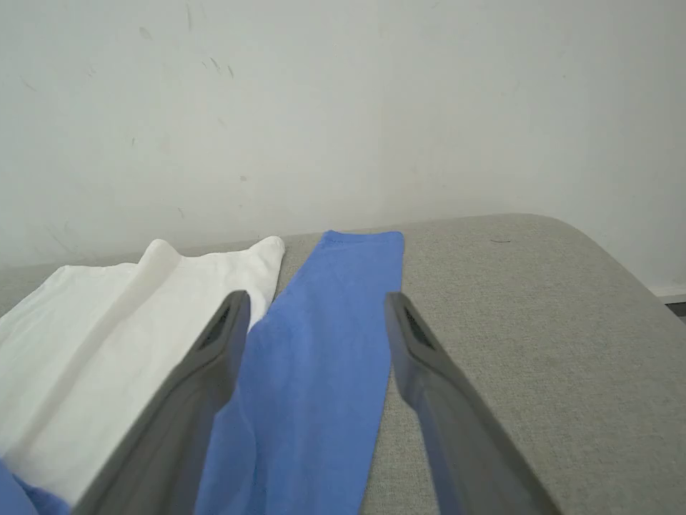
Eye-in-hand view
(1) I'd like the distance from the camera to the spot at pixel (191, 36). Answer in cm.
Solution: Looks like 43.3 centimetres.
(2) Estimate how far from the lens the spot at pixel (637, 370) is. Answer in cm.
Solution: That's 25.3 centimetres.
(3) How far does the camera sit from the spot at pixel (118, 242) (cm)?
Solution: 62.6 centimetres or so.
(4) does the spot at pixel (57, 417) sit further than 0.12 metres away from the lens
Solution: yes
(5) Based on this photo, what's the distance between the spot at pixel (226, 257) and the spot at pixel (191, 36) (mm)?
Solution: Close to 292 millimetres.
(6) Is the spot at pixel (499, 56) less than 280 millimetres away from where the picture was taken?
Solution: no
